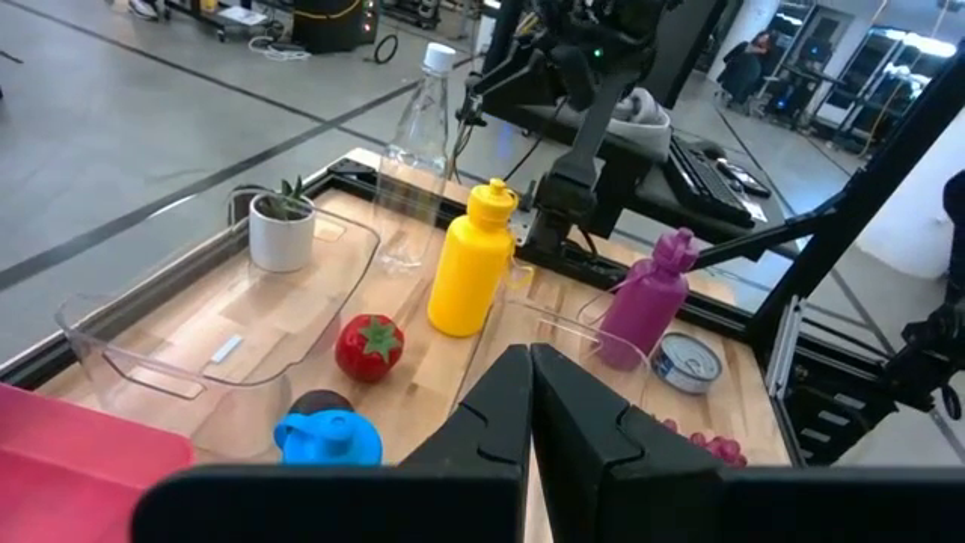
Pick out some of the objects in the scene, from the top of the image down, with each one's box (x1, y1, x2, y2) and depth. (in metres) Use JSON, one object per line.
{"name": "clear plastic bottle", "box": [375, 42, 455, 272], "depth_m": 0.587}
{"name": "black keyboard", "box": [665, 137, 754, 228], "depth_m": 1.044}
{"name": "potted succulent plant", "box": [249, 176, 315, 273], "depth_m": 0.561}
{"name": "yellow squeeze bottle", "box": [428, 178, 517, 336], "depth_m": 0.525}
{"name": "clear plastic bin", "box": [56, 196, 378, 462], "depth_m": 0.481}
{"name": "purple squeeze bottle", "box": [600, 228, 698, 371], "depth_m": 0.565}
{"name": "clear plastic bin", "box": [458, 300, 650, 406], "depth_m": 0.647}
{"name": "red tomato", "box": [335, 314, 404, 383], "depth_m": 0.470}
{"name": "tin can", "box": [651, 333, 722, 395], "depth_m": 0.632}
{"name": "pink plastic bin", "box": [0, 385, 193, 543], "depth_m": 0.357}
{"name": "blue bottle", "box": [274, 410, 381, 466], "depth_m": 0.226}

